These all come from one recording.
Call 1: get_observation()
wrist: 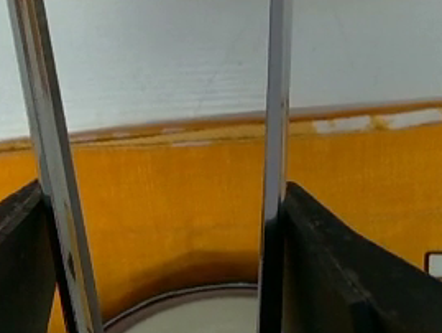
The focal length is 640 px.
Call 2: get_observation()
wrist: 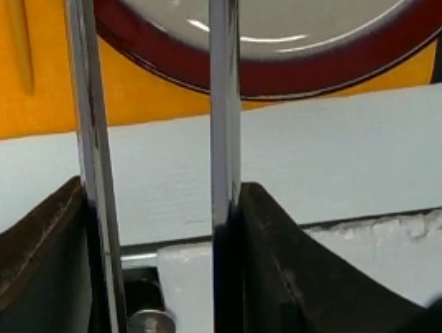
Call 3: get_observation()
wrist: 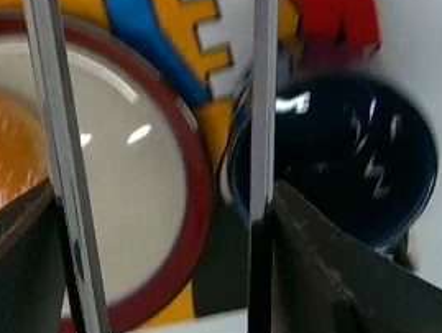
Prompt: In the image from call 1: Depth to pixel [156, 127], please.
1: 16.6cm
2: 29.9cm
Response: 2: 29.9cm

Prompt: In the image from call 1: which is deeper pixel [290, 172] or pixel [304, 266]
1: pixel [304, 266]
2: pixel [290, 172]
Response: 2: pixel [290, 172]

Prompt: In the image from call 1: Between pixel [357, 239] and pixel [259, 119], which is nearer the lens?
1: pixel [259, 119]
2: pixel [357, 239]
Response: 2: pixel [357, 239]

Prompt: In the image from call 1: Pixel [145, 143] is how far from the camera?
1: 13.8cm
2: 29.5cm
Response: 2: 29.5cm

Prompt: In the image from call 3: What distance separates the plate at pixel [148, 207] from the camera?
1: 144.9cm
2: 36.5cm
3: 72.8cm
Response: 2: 36.5cm

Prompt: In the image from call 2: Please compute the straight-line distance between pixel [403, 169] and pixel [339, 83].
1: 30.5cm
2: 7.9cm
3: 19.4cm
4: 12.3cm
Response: 2: 7.9cm

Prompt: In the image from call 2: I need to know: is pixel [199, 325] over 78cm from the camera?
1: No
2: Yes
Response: 1: No

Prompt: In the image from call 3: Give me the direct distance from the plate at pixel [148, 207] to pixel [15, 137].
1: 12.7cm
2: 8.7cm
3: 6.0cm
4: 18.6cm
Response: 2: 8.7cm

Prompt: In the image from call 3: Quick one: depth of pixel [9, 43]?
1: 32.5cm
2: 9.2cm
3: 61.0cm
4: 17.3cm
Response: 1: 32.5cm

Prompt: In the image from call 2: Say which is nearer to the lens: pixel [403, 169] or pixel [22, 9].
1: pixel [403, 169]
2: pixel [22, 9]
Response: 2: pixel [22, 9]

